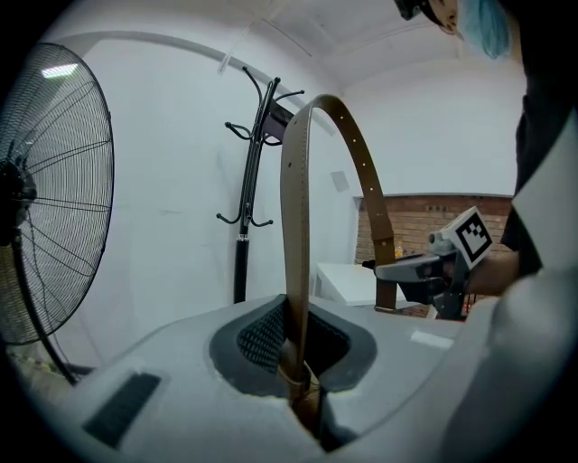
**Could you estimate how far the surface at (x=369, y=291) is from the camera in inches? Answer in a sentence.**
It's about 24 inches away.

**What's the z-distance of the surface at (x=203, y=194) from the camera in inches? Tell me briefly.**
Somewhere near 24 inches.

**camera to the surface at (x=166, y=237) longer than camera to the surface at (x=265, y=231)? (yes/no)**
No

**Estimate the true distance between the surface at (x=166, y=237) and the surface at (x=265, y=231). (Unit: inches) Tell me briefly.**
Somewhere around 22 inches.

**what depth is the surface at (x=321, y=175) at
(Unit: inches) Answer in a sentence.**
That's 49 inches.

